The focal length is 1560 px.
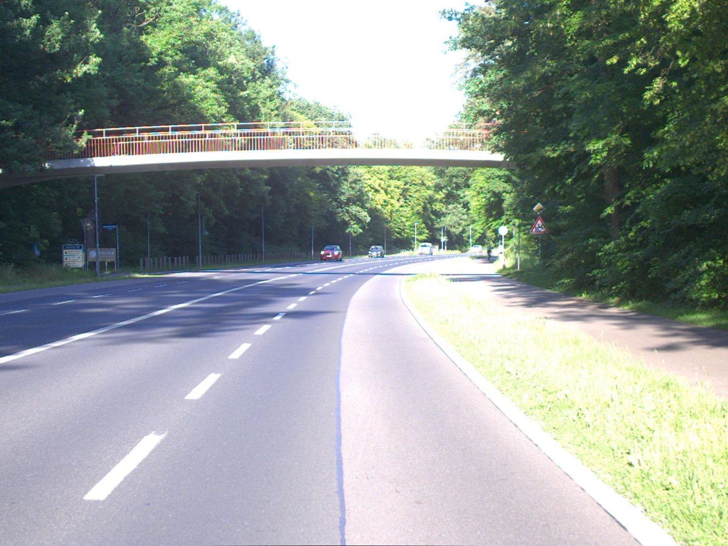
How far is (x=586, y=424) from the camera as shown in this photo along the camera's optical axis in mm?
13073

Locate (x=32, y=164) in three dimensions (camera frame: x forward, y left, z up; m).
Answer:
(71.18, 15.18, 4.94)

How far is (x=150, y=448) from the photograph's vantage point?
1123 cm

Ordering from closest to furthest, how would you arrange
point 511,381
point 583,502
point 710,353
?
1. point 583,502
2. point 511,381
3. point 710,353

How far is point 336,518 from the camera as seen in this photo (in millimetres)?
8517

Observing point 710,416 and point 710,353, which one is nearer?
point 710,416

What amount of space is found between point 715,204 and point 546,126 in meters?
11.1

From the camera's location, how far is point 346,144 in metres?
71.6

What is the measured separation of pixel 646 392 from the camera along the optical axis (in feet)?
48.4

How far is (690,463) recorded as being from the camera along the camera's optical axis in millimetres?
10735

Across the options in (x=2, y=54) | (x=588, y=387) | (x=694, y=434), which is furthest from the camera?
(x=2, y=54)

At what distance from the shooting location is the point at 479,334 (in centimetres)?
2569

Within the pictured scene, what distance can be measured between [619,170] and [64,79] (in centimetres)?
3454

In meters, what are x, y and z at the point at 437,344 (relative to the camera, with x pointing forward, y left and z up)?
(24.08, -1.12, -1.10)

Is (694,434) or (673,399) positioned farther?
(673,399)

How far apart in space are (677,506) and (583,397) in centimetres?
585

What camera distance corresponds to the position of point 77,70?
2675 inches

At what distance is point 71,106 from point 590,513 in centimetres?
7027

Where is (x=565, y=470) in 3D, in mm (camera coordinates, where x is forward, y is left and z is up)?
(10627, -1372, -1331)

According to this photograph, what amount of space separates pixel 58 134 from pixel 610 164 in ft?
119

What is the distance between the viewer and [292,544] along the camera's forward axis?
7.75 meters

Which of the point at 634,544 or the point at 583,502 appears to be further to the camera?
the point at 583,502

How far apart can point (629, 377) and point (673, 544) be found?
815cm
